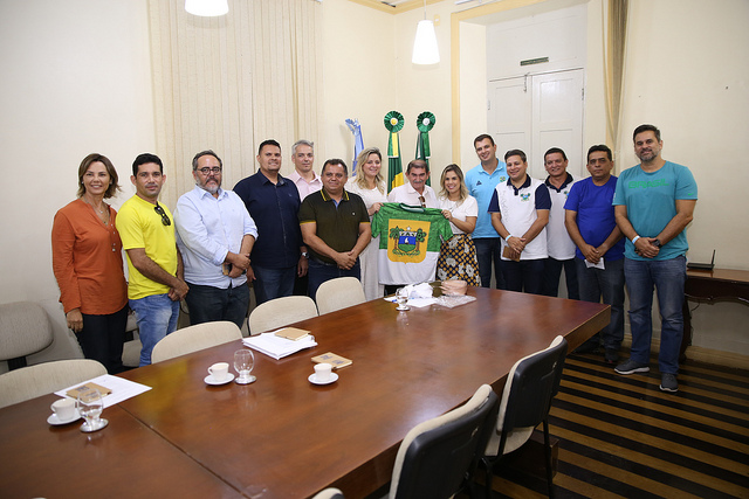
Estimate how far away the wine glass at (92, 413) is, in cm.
151.7
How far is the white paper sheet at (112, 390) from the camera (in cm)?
180.8
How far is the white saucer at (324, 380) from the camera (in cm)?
182.2
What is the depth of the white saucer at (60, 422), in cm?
155.9
